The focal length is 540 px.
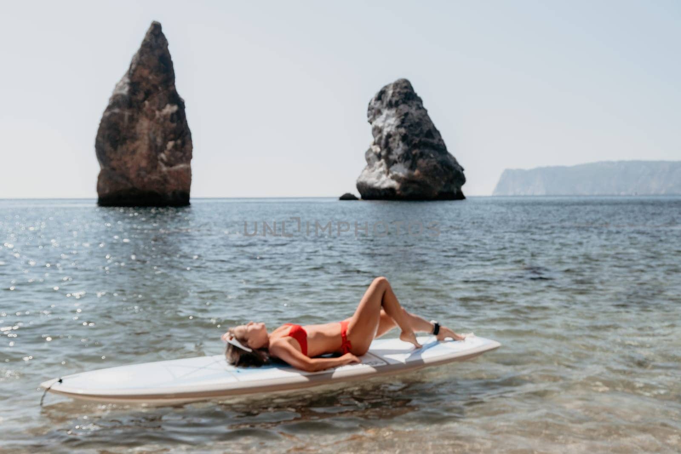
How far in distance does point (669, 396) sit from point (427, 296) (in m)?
6.99

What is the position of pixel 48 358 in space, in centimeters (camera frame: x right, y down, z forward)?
(-420, 189, 771)

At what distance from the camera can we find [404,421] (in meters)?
5.60

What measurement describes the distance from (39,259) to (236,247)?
26.8 ft

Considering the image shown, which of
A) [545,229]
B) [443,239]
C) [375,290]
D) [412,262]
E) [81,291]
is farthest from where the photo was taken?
[545,229]

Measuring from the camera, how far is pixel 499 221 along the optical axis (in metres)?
50.1

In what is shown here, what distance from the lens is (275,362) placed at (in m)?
6.46

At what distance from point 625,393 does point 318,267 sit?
12568 mm

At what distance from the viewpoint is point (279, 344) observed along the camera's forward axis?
6.23m

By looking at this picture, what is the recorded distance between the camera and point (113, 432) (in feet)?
17.6

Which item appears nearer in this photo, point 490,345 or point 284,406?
point 284,406

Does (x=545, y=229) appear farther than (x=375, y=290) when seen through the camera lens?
Yes

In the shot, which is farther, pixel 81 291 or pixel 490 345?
pixel 81 291

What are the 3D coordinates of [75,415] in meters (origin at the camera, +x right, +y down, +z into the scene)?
(-2.85, 2.02, 5.76)

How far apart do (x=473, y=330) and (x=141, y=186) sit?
67928 millimetres

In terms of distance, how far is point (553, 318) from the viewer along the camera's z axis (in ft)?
33.5

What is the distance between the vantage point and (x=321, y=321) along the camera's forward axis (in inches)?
408

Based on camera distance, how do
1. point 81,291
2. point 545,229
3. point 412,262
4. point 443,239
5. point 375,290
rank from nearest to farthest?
point 375,290, point 81,291, point 412,262, point 443,239, point 545,229

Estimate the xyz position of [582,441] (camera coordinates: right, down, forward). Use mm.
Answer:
(2272, 2015, 5023)

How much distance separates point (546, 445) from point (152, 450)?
3654 mm

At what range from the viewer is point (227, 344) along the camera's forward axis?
21.1 ft

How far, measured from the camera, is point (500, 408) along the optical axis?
5.88m

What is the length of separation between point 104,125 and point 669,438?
75.5 m
